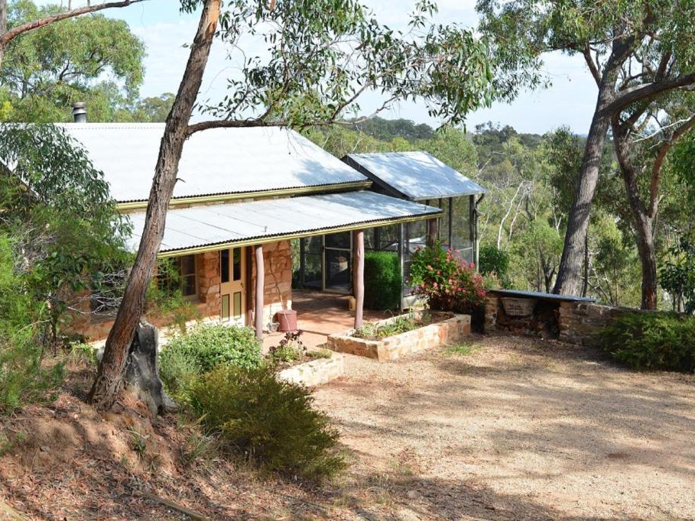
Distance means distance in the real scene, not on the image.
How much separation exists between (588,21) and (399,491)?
44.2 ft

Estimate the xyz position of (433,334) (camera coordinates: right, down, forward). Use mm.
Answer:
(1626, 1415, 14840)

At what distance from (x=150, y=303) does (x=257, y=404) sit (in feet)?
12.5

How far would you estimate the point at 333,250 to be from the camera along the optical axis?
63.4 feet

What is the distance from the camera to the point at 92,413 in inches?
281

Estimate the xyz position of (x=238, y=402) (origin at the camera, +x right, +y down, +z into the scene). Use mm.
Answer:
(-1084, 1414, 7762)

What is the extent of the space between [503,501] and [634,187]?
52.2ft

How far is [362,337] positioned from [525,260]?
21101 millimetres

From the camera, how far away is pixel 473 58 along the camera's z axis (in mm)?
7889

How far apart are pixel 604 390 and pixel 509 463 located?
393cm

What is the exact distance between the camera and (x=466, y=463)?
872 centimetres

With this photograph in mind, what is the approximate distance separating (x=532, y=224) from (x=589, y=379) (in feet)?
73.1

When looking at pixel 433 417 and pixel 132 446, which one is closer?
pixel 132 446

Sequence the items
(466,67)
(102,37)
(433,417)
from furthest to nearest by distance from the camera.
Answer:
(102,37) > (433,417) > (466,67)

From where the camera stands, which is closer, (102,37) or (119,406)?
(119,406)

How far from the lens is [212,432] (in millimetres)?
7729

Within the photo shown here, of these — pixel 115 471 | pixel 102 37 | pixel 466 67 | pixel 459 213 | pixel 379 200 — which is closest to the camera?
pixel 115 471

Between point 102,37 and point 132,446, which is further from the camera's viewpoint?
point 102,37

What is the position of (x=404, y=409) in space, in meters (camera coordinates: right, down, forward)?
(0.79, 2.06, 10.83)

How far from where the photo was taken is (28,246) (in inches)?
338

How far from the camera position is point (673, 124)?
20.0 m

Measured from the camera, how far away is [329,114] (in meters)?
7.76

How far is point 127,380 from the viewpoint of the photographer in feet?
25.3
